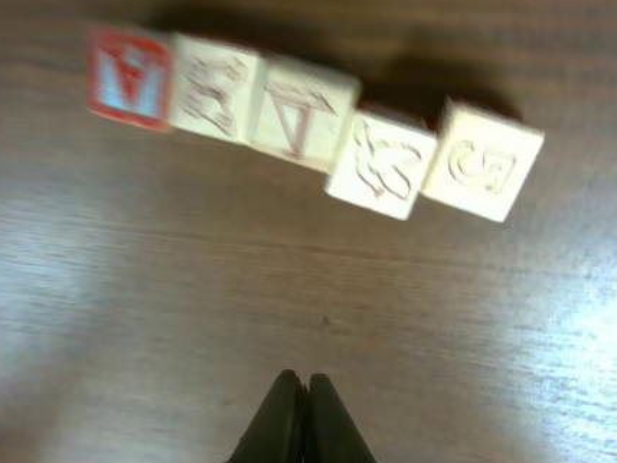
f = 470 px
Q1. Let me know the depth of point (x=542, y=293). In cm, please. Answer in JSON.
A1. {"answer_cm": 19.6}

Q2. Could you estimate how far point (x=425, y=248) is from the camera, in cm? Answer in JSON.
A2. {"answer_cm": 19.8}

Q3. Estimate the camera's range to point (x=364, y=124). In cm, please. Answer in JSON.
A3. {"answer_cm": 15.4}

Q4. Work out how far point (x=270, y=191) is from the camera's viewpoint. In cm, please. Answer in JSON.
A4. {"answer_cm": 20.1}

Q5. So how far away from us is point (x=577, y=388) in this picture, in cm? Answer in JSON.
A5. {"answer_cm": 20.9}

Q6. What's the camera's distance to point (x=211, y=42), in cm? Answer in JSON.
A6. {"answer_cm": 15.7}

